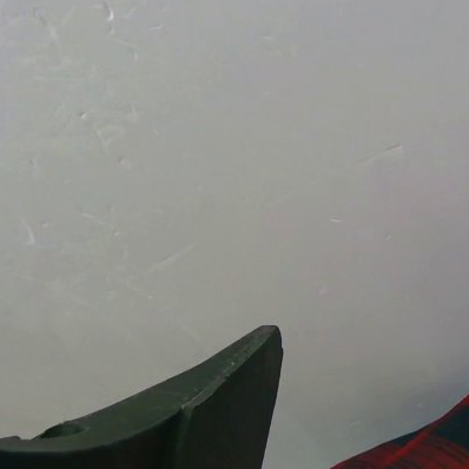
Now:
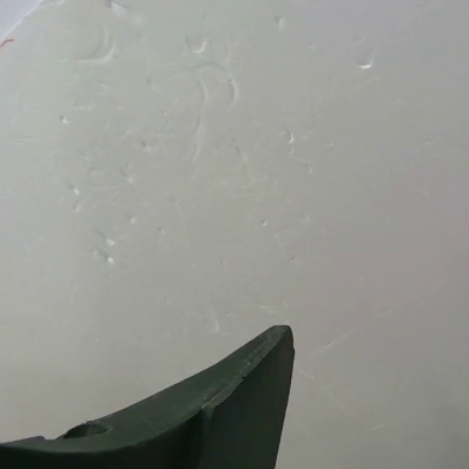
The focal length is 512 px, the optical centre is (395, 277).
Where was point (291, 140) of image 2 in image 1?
[112, 18]
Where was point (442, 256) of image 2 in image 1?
[287, 165]
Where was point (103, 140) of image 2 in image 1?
out of view
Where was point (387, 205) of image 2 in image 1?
[226, 105]
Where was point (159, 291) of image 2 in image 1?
out of view
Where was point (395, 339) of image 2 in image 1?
[240, 255]
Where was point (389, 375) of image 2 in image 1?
[235, 293]
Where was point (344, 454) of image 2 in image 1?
hidden
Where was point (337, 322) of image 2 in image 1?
[176, 234]
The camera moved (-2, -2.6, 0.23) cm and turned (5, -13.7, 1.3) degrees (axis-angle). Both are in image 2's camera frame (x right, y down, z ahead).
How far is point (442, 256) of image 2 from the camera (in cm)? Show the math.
Same point in image 1: (287, 165)
Lens distortion: small
Without the rotation = (287, 165) rotated by (-5, 13.7, -1.3) degrees = (410, 214)
Disparity in y = 214 - 256 = -42 px
Pixels from centre = 214 - 277 = -63 px
Depth = (focal length · move down - pixels from centre · move ahead) / disparity = (512 · (-2.6) - (-63) · 0.23) / (-42) = (-1331.2 - (-14.49)) / (-42) = -1316.71 / (-42) = 31.4 cm
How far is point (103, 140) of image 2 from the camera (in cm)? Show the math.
Same point in image 1: out of view, so can't triangulate
Depth ≈ 28.8 cm
